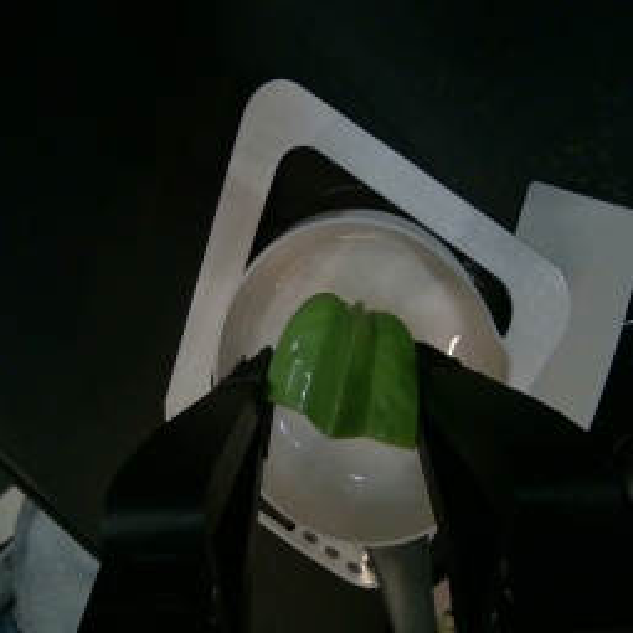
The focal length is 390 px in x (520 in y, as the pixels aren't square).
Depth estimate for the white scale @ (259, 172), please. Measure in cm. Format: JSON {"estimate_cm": 18.6}
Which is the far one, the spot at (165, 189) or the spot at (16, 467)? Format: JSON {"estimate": "spot at (16, 467)"}
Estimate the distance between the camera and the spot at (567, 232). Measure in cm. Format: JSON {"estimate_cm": 16.8}
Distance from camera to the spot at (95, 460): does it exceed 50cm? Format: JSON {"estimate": false}
